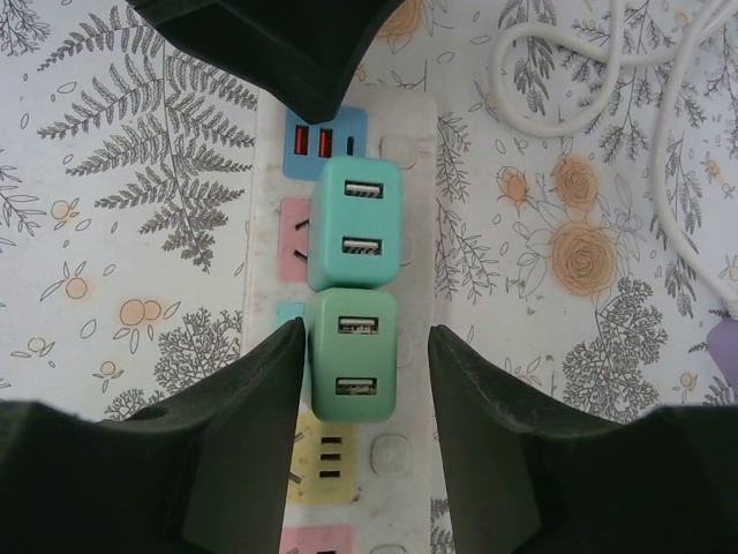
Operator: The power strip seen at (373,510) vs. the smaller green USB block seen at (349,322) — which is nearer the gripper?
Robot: The smaller green USB block
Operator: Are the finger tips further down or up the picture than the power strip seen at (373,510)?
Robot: Up
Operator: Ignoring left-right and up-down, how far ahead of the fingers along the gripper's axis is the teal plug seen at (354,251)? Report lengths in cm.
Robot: 1.4 cm
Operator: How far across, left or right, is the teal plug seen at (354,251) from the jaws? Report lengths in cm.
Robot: 0.3 cm left
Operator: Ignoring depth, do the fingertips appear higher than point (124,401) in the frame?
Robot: Yes
